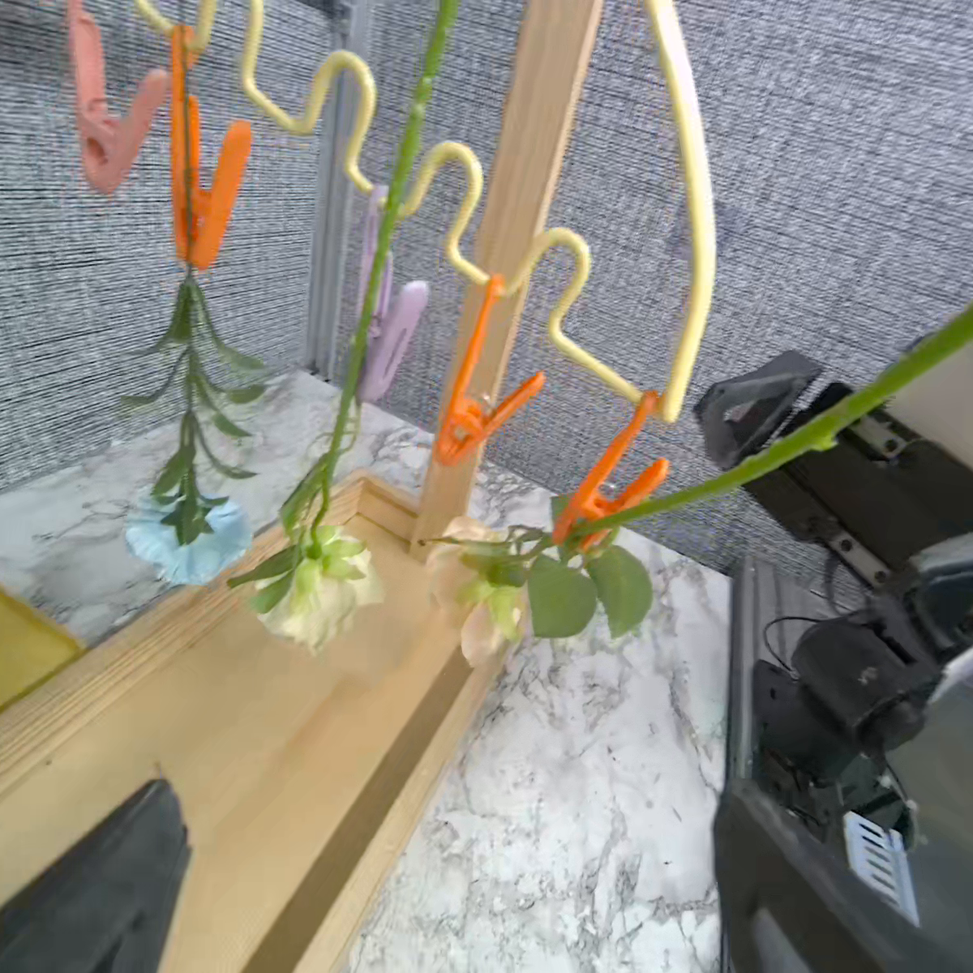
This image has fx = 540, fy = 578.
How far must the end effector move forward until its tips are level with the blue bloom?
9.1 in
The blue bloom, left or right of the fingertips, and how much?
6.4 in left
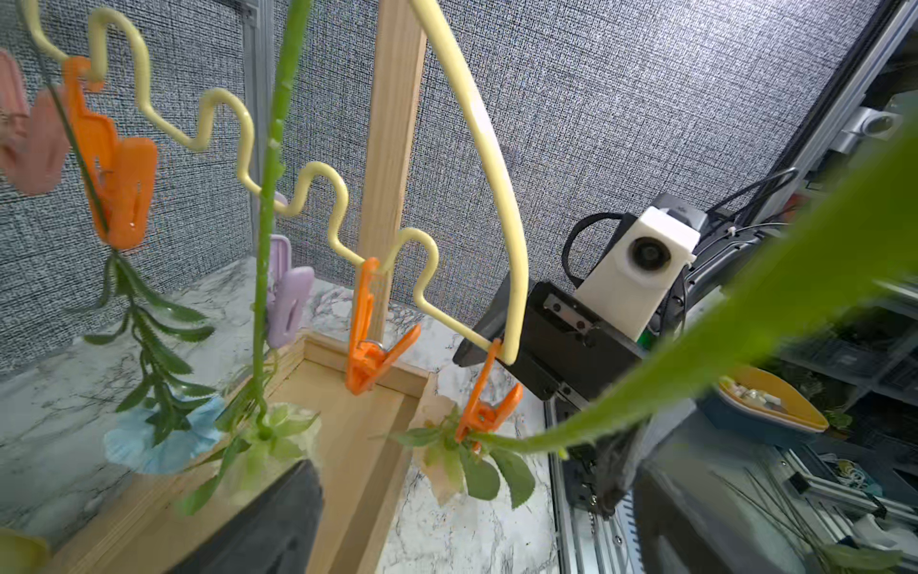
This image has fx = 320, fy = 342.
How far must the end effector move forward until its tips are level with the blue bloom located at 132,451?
3.0 in
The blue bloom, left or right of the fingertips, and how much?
8.4 in left
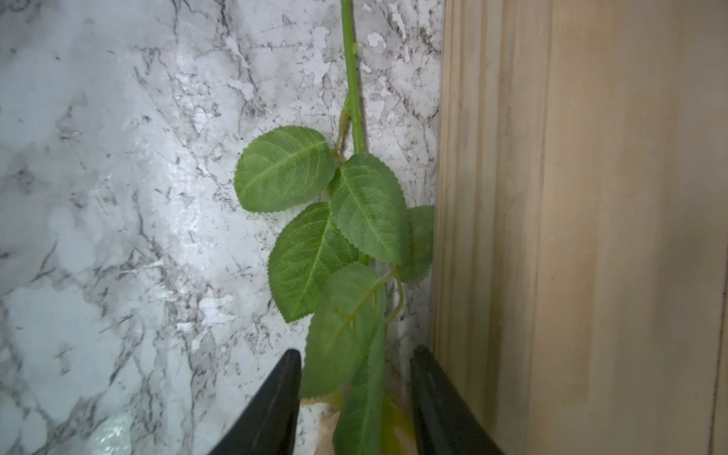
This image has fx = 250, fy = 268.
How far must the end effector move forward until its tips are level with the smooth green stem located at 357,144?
2.8 in
